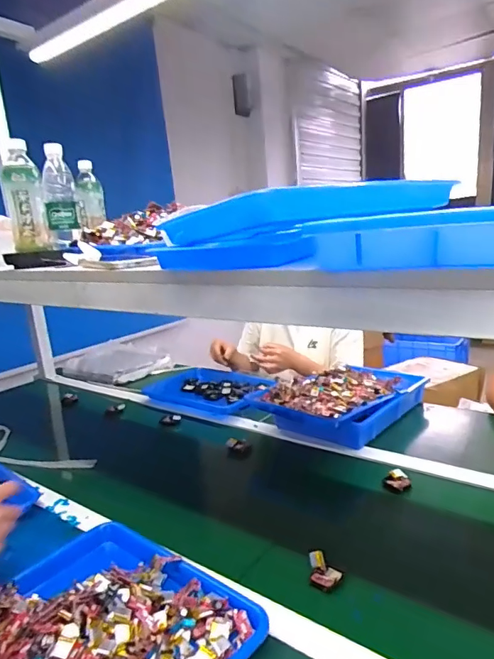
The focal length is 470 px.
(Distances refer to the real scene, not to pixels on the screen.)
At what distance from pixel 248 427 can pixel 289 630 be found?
55.6 centimetres

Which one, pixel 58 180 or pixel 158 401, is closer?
pixel 58 180

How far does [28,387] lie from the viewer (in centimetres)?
160.2

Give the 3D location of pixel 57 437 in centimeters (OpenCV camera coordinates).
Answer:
(-67.2, 38.4, 166.2)

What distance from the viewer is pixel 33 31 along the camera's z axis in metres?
1.360

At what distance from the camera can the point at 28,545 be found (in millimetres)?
716

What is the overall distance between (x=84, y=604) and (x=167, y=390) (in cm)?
79.4

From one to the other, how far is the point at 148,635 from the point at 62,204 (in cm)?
72.7

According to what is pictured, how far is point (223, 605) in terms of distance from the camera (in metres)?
0.531

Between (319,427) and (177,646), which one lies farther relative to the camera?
(319,427)

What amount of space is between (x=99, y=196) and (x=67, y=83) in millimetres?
598

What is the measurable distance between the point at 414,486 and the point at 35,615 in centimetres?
58.8

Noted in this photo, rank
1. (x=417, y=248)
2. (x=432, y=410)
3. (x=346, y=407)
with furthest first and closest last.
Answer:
(x=432, y=410) → (x=346, y=407) → (x=417, y=248)

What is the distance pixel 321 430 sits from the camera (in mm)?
906

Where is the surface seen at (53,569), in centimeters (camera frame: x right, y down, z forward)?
(-26.5, 32.9, 63.4)

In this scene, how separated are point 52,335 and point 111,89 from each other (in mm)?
874

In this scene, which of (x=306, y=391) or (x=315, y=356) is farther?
(x=315, y=356)

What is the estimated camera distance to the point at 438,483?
0.769 meters

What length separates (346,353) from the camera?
53.36 inches

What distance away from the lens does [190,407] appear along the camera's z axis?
46.32 inches

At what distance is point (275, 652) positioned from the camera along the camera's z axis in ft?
1.580

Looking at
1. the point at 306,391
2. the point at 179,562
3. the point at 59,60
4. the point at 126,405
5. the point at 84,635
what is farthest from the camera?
the point at 59,60

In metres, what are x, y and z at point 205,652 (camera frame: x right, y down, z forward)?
(-0.044, 0.346, 0.490)
